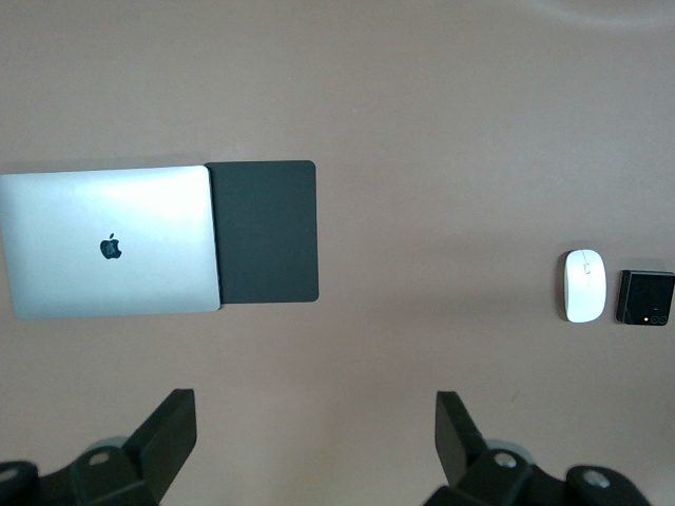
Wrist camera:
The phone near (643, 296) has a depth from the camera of 61.8 centimeters.
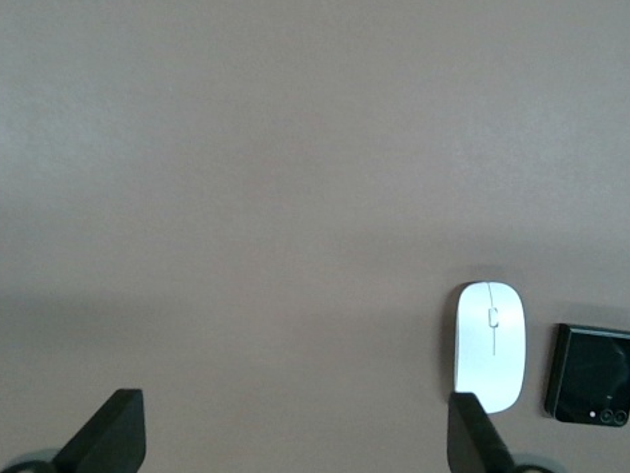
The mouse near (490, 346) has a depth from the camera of 41.2 centimeters.
